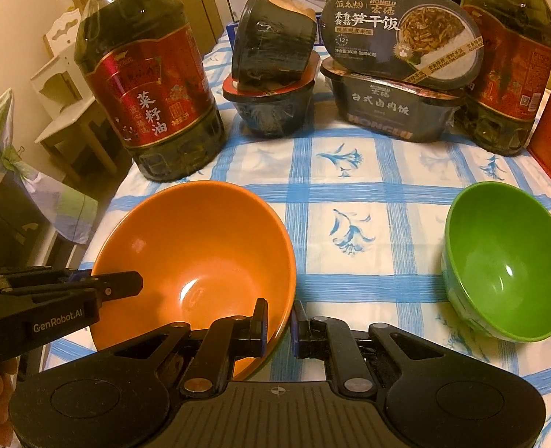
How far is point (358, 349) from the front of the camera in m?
0.071

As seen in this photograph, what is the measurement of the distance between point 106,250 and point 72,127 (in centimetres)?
122.3

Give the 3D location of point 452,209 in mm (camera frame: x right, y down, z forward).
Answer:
(141, -14, 186)

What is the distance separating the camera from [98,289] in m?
0.140

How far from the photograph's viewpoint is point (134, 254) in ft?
0.603

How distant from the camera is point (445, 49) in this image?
0.229 m

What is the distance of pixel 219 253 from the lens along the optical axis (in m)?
0.206

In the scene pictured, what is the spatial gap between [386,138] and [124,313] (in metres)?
0.371

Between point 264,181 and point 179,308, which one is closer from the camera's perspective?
point 179,308

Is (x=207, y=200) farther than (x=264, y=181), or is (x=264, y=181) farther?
(x=264, y=181)

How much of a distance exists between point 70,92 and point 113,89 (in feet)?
4.860

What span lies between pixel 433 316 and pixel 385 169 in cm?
18.7

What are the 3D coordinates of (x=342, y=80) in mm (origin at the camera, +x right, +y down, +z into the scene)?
(88, -192, 320)

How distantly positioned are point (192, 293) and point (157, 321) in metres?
0.037

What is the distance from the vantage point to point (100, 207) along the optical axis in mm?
1118

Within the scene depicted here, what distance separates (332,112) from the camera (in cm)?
40.4

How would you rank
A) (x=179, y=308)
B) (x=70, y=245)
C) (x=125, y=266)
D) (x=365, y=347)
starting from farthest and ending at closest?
(x=70, y=245) > (x=179, y=308) > (x=125, y=266) > (x=365, y=347)

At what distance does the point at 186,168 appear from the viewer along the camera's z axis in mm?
373

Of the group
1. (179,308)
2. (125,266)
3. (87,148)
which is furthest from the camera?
(87,148)

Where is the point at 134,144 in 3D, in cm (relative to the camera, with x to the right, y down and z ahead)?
(-19.0, -11.1, 32.5)

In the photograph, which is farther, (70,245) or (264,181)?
(70,245)

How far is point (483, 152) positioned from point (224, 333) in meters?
0.426

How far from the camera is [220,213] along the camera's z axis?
18.8 centimetres
